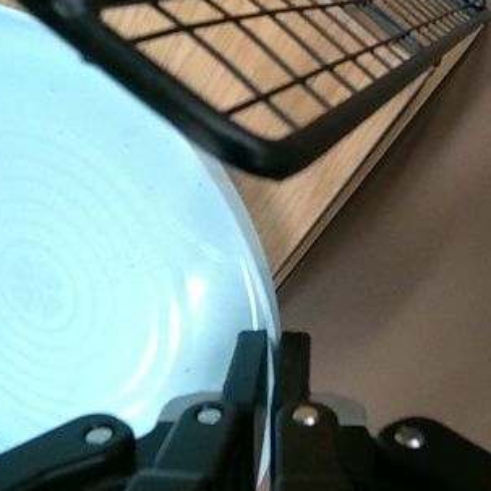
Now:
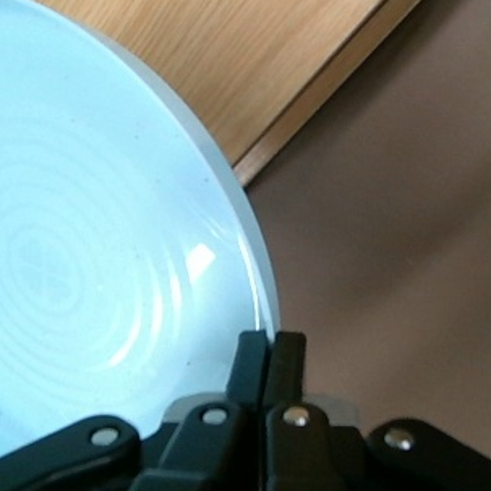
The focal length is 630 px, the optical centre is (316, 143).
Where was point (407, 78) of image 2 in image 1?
[418, 201]
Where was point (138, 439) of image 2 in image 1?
on the gripper
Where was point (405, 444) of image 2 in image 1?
on the gripper
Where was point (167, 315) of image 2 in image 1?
moved
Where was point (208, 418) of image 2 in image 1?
on the gripper
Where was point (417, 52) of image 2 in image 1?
[426, 168]
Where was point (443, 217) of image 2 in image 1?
[486, 369]
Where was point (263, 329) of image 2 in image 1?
on the gripper
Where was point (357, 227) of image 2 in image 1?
[378, 384]
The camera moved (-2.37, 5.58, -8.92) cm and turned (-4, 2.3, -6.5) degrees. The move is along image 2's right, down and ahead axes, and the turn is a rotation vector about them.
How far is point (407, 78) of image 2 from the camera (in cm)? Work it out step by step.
In image 1: (418, 201)
Lens distortion: small
Corrected for the turn = (418, 201) rotated by (4, -2.3, 6.5) degrees = (387, 166)
Parallax in y = 166 − 78 = 88 px
Pixels from centre = 166 − 143 = 23 px
Depth = (focal length × move down − pixels from centre × move ahead) ÷ parallax = (630 × 5.58 − 23 × (-8.92)) ÷ 88 = (3515.4 − (-205.16)) ÷ 88 = 3720.56 ÷ 88 = 42.3 cm
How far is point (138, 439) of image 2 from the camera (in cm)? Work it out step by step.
In image 1: it moves with the camera, so can't triangulate
Depth ≈ 11.4 cm
